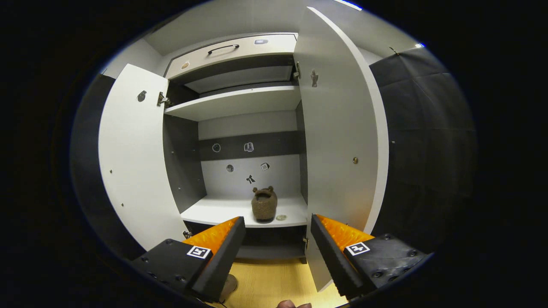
Which object, the spot at pixel (252, 115) or the spot at pixel (227, 214), has more distance to the camera?
spot at pixel (252, 115)
What is the depth value of the spot at pixel (329, 99), in cm? Digits only.
17.7
which is nearer, the spot at pixel (367, 145) or the spot at pixel (335, 183)
spot at pixel (367, 145)
